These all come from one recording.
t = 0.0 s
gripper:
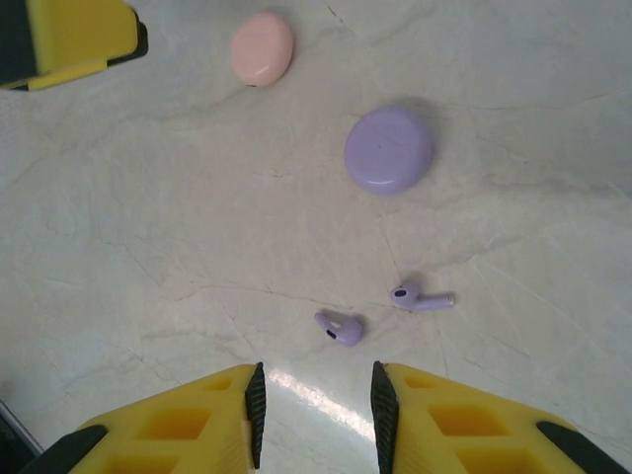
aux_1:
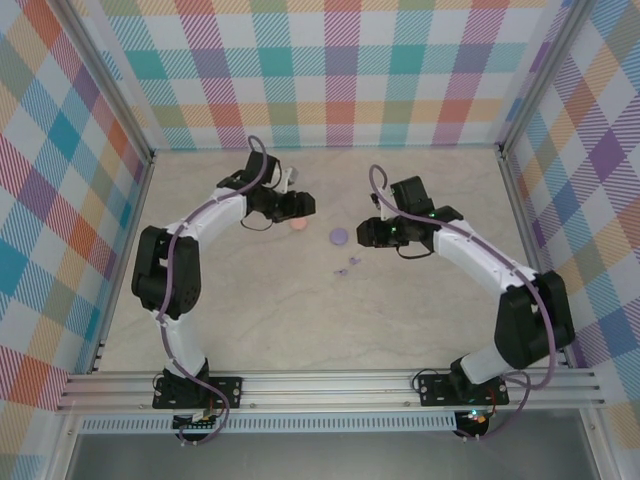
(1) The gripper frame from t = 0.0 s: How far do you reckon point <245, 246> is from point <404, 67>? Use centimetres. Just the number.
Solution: 15.7
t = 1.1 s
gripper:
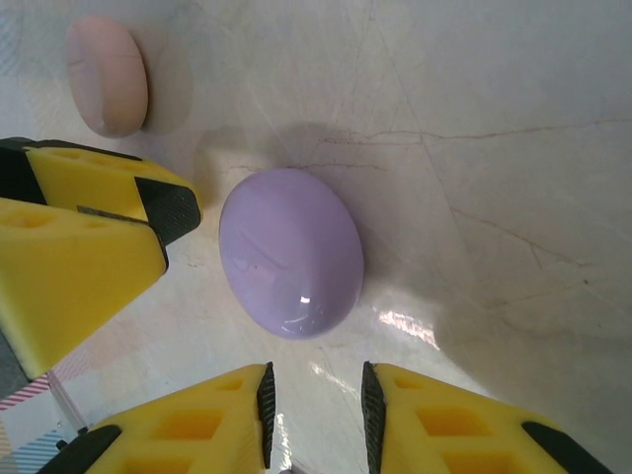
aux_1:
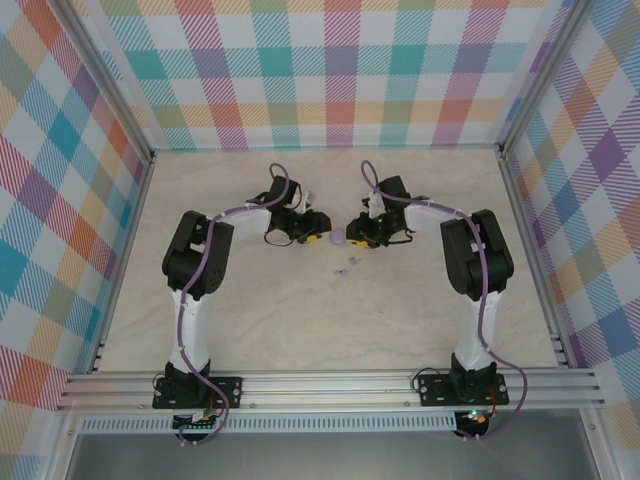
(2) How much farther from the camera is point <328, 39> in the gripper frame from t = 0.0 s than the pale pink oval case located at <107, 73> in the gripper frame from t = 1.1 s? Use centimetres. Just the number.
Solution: 10.5
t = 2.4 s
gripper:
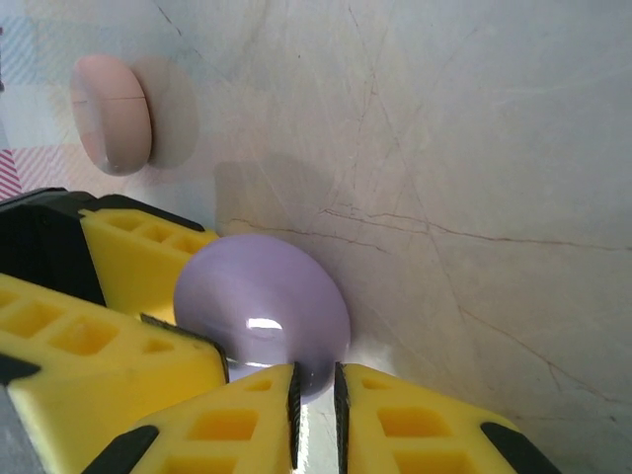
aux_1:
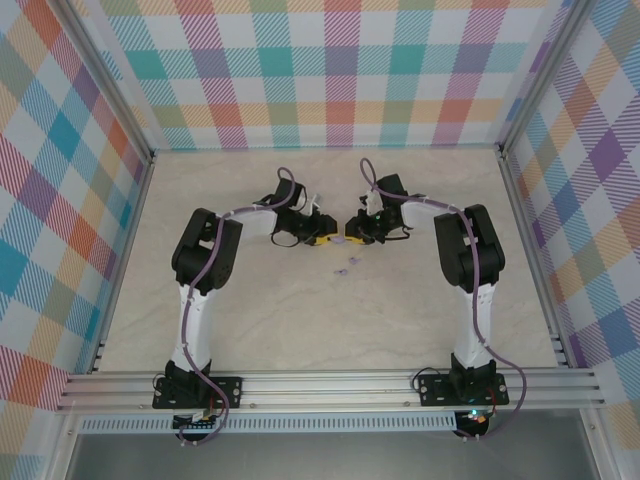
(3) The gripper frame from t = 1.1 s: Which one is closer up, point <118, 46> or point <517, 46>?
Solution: point <517, 46>
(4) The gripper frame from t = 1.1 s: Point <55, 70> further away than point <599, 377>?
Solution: yes
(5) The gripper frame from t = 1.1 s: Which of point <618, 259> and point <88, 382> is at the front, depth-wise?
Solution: point <618, 259>
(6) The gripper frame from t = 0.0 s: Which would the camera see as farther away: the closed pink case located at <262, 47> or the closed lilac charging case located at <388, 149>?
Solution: closed pink case
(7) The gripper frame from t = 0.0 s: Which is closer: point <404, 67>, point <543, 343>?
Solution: point <543, 343>
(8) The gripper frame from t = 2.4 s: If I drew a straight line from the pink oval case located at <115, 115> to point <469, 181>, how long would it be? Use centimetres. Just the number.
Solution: 13.5
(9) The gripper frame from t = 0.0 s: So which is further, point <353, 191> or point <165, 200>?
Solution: point <165, 200>
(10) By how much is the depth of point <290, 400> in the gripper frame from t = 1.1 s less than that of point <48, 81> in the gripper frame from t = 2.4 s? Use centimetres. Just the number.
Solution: 11.9
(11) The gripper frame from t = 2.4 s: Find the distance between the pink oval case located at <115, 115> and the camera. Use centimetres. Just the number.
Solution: 14.8
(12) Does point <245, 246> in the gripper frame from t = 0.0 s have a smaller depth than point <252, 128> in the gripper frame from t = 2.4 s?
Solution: no
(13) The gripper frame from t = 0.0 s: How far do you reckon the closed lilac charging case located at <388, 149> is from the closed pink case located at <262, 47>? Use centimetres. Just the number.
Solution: 12.2
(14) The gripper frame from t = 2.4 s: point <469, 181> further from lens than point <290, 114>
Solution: no
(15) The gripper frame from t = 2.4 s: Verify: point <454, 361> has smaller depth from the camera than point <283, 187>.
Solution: yes
